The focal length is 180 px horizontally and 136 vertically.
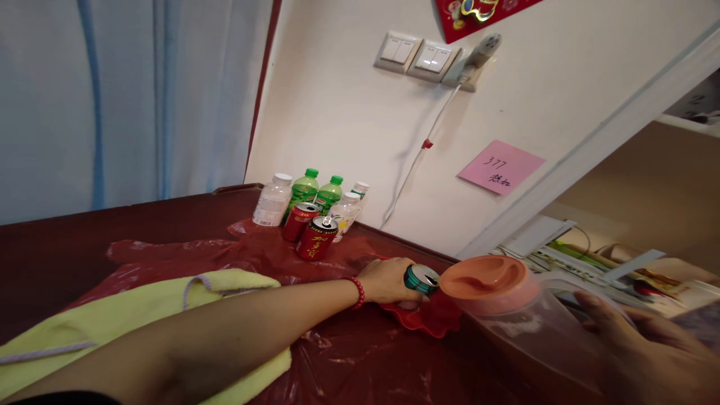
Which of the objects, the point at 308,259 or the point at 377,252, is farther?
the point at 377,252

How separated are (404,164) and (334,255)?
0.375 meters

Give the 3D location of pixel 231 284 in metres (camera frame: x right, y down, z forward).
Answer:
(-0.167, 0.147, 0.240)

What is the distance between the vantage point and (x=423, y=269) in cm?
34.2

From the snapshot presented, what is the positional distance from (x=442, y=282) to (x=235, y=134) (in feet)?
2.150

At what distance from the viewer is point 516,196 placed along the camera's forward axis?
48.8 cm

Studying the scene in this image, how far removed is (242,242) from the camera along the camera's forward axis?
36.7cm

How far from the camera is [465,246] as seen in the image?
57.4 centimetres

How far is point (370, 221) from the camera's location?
608 mm

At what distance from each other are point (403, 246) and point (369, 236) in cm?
11.6

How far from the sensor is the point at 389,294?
0.880 ft

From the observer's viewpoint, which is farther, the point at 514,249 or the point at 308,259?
the point at 514,249

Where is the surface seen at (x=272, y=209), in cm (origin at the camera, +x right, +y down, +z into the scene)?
(-18.9, 2.3, 40.8)

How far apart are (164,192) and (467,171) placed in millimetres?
779

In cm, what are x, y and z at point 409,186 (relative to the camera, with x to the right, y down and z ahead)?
(16.5, -6.3, 53.0)

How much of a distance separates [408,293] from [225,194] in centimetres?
59.7

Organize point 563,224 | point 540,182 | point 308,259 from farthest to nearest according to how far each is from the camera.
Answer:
1. point 563,224
2. point 540,182
3. point 308,259

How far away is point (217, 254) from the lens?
318mm

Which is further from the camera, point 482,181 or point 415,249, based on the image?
point 415,249

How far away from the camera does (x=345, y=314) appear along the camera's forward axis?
28.9 centimetres

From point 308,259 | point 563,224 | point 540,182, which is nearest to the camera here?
point 308,259

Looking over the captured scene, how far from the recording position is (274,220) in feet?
1.421

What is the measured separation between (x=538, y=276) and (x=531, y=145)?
42.4 centimetres
